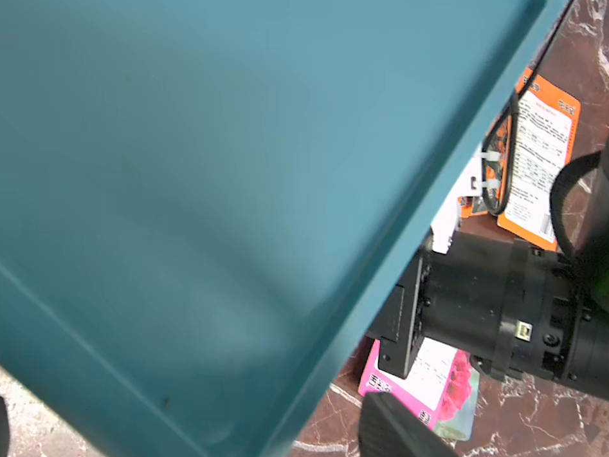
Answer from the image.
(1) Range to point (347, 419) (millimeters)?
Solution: Somewhere near 429 millimeters.
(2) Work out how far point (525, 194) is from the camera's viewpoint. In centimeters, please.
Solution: 54.3 centimeters from the camera.
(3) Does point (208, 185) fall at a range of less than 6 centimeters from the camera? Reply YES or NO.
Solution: NO
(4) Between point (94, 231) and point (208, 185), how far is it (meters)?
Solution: I'd say 0.029 meters.
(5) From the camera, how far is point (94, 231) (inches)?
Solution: 3.3 inches or so.
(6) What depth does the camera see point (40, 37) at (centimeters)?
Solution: I'd estimate 7.2 centimeters.
